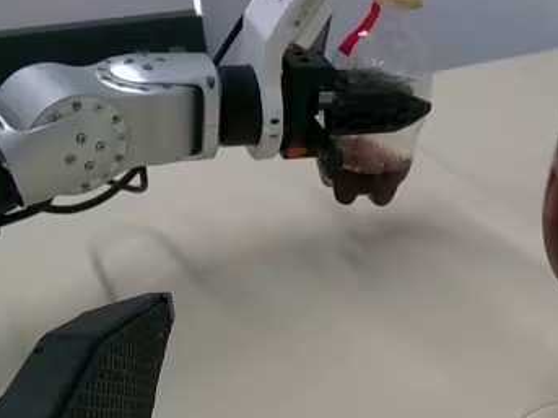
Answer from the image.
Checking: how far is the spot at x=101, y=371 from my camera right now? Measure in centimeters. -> 7.5 cm
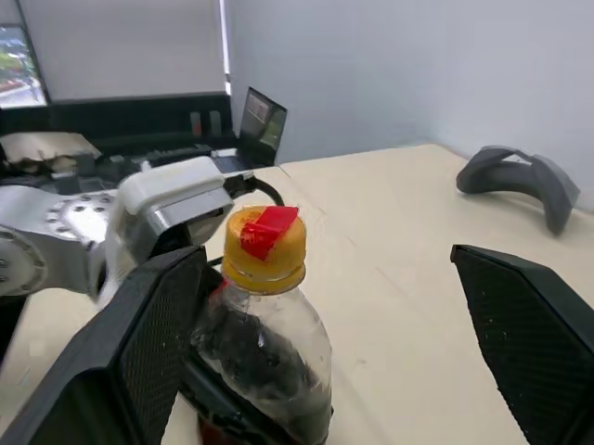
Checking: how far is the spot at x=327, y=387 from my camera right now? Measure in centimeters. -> 16.1 cm
